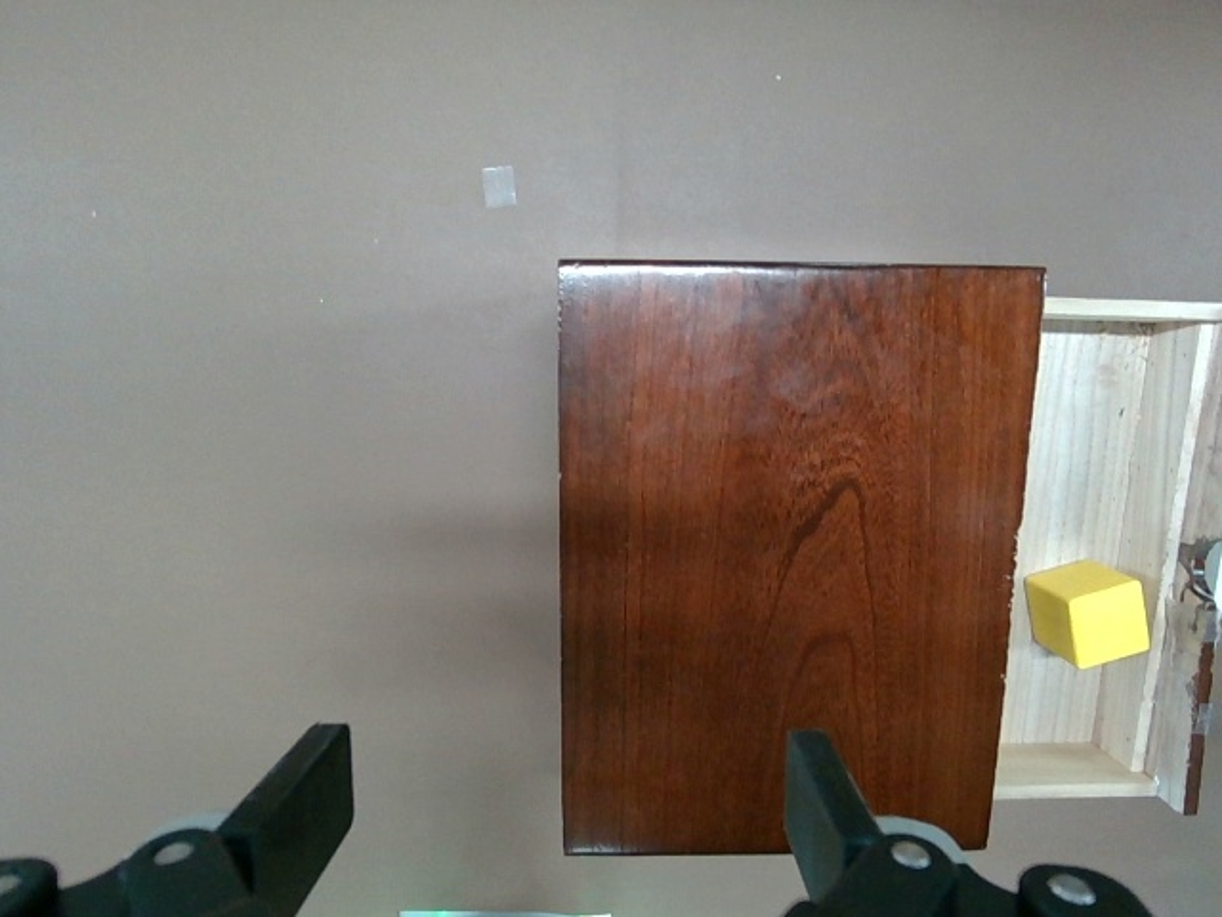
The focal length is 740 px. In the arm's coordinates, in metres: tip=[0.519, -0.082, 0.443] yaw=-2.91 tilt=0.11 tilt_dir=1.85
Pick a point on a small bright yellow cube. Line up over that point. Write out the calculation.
Small bright yellow cube: at (1089, 610)
Where the gripper would land: (595, 496)
Error right in the picture ≈ 0.310 m
Error up in the picture ≈ -0.091 m
Picture right, in the arm's axes = (cos(yaw), sin(yaw)) = (cos(-2.91), sin(-2.91)) = (-0.973, -0.230)
Picture up, in the arm's axes = (-sin(yaw), cos(yaw)) = (0.230, -0.973)
Move = error right * picture right + error up * picture up = 0.310 * (-0.973, -0.230) + (-0.091) * (0.230, -0.973) = (-0.323, 0.017) m
New position = tip + move = (0.519, -0.082) + (-0.323, 0.017) = (0.196, -0.065) m
Length of the move = sqrt((-0.323)^2 + 0.017^2) = 0.323 m
Lined up before the move (within 0.02 m)? 0.323 >= 0.02, so no
